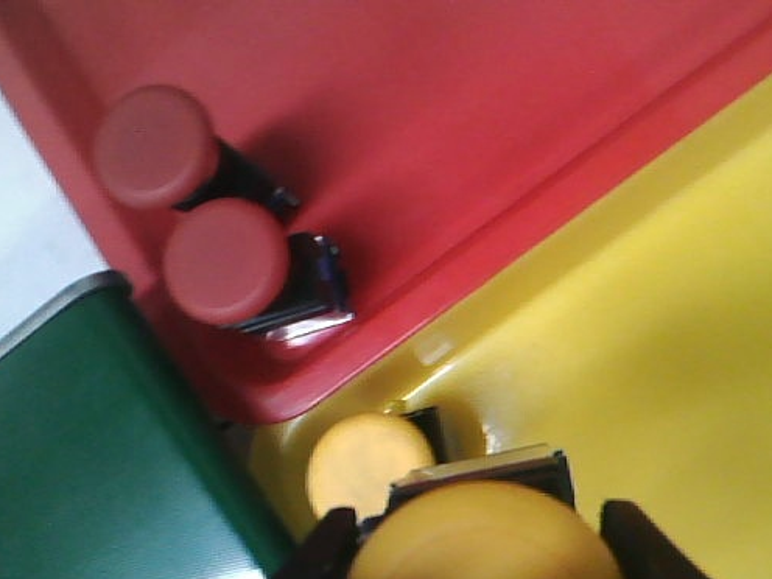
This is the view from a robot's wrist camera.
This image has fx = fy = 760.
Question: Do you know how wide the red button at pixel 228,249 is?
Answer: 3.9 centimetres

